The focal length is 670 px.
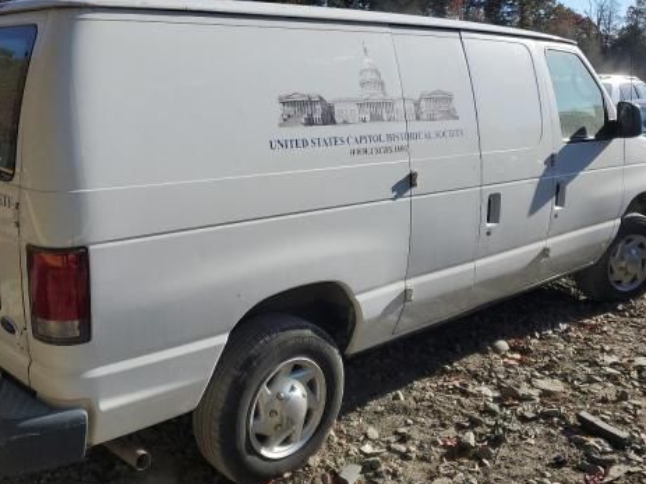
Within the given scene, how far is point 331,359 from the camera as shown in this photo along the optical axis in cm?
321

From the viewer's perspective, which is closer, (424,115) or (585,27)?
(424,115)

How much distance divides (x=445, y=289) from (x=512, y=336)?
1.47m

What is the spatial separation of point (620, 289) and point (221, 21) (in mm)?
4375

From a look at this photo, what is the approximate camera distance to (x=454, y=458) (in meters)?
3.50

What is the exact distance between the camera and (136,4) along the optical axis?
2.44 m

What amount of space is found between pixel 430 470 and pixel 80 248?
2.07 meters

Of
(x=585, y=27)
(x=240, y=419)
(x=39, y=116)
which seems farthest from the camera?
(x=585, y=27)

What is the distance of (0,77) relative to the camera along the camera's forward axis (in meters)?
2.57

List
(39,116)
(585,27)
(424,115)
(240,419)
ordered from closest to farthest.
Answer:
(39,116)
(240,419)
(424,115)
(585,27)

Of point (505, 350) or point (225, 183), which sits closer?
point (225, 183)

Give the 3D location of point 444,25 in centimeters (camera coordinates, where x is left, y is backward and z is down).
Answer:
(-68, -375, -122)

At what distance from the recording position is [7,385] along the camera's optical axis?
2589 mm

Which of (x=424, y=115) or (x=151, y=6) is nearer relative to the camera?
(x=151, y=6)

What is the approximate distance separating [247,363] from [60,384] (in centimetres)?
78

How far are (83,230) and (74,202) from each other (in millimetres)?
101

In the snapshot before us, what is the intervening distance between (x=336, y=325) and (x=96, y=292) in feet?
5.01

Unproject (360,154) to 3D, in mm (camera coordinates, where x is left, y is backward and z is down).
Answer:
(-178, -3171, -418)

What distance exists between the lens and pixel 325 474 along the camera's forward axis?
3286 millimetres

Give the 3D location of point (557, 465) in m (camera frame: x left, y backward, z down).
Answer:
(-1.18, -3.46, 1.12)

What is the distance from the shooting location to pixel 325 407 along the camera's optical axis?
3.30 metres

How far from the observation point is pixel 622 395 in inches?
163

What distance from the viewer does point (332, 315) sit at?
11.7 feet
